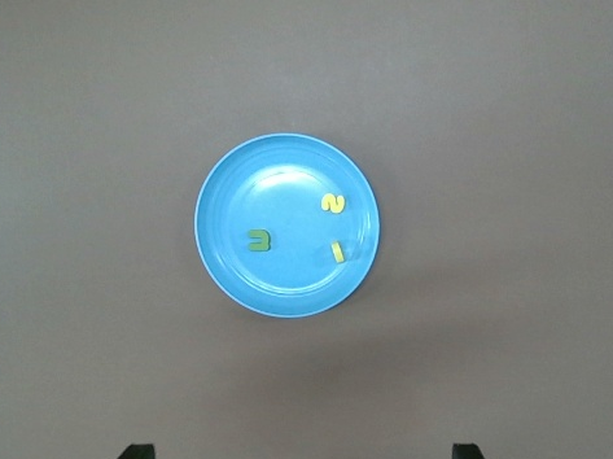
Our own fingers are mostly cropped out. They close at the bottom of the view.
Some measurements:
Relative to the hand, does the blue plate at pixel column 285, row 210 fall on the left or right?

left

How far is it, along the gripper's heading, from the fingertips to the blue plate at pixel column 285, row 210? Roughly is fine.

40 centimeters

